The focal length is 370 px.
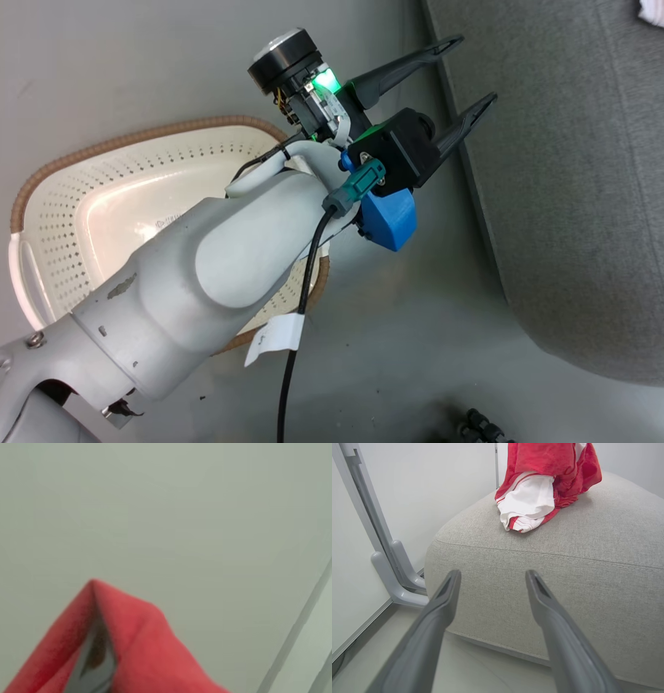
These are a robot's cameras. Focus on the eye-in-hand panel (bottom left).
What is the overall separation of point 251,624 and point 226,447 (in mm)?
508

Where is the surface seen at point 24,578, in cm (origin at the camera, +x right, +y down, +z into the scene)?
(-22.2, 1.5, 55.1)

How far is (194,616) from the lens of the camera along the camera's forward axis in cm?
86.6

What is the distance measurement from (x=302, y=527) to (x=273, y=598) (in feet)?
0.693

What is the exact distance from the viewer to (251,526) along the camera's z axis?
909mm

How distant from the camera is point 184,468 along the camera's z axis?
0.709 meters

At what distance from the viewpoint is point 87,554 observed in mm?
618

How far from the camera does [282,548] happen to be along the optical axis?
1.030m

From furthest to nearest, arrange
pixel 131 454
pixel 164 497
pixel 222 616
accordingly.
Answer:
1. pixel 222 616
2. pixel 164 497
3. pixel 131 454

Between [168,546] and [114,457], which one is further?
[168,546]

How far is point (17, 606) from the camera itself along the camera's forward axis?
0.554 meters

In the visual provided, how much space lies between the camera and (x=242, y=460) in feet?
2.669

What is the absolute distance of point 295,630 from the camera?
47.85 inches

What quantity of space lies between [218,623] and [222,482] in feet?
1.165

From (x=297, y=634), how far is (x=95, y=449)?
2.968 ft

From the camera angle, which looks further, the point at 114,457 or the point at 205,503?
the point at 205,503

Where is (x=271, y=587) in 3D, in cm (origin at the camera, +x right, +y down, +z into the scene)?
(29.4, 5.6, 106.1)

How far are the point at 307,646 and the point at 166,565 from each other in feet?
2.122

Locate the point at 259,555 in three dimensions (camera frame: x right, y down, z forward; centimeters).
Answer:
(23.6, -3.1, 96.7)

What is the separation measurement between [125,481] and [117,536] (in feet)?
0.313

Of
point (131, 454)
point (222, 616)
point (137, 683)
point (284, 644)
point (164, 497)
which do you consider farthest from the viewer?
point (284, 644)

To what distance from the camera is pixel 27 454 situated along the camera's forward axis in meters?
0.506

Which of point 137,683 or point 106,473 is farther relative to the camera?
point 106,473
